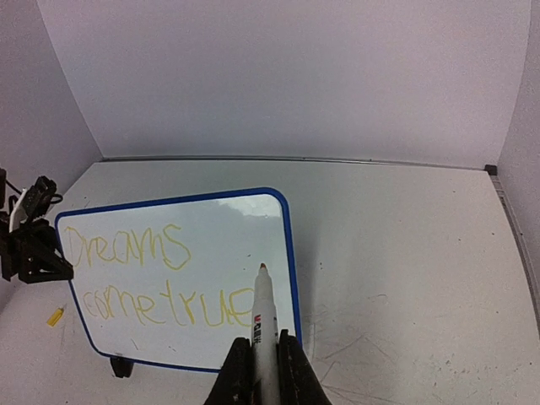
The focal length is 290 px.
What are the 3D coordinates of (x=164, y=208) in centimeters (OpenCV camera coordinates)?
(-10.1, 0.5, 28.3)

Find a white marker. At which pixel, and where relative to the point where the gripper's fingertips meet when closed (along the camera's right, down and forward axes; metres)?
(266, 317), offset (-0.001, -0.008, 0.012)

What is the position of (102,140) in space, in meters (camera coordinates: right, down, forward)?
(-0.531, -0.211, 0.844)

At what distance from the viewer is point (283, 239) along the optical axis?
27.3cm

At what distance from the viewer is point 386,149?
58.7 cm

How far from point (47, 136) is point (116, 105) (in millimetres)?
239

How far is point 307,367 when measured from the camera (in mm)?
72

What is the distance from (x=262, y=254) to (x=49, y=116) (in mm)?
808

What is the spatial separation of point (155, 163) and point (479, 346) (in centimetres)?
80.1

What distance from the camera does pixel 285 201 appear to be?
10.48 inches

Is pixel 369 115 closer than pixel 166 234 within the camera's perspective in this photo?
No

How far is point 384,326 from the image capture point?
33.6 cm

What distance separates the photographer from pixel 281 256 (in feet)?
0.906

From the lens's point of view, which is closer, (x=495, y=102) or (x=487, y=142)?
(x=495, y=102)

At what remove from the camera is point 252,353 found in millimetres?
84

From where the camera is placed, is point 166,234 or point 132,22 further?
point 132,22

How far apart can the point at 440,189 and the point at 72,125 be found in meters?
1.011

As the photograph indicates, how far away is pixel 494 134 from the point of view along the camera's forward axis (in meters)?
0.464
